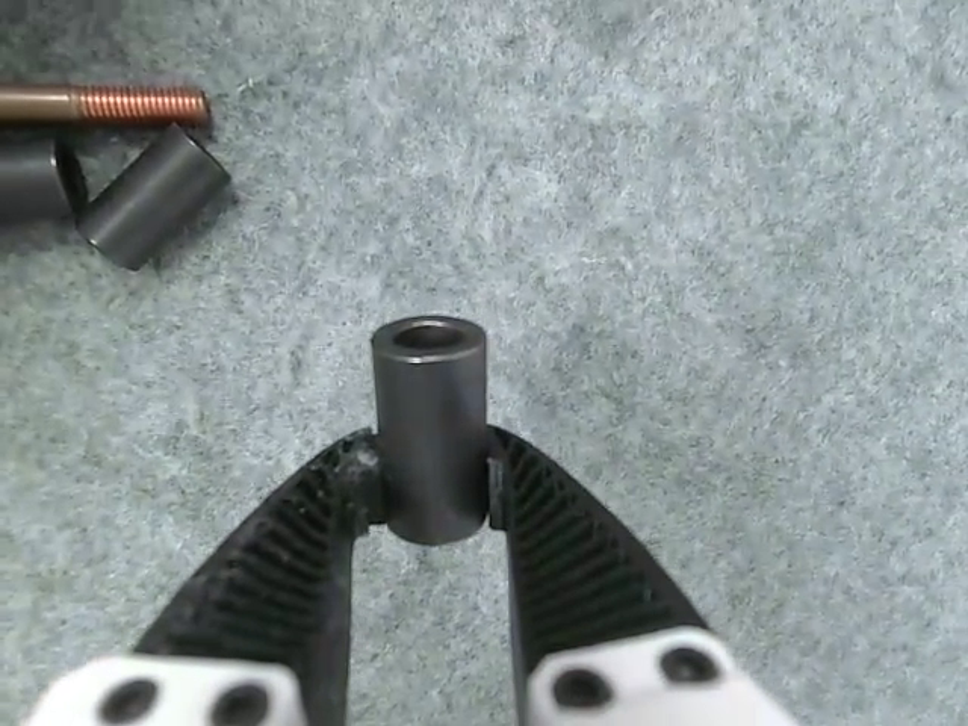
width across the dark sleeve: 2 centimeters
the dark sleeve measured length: 4 centimeters
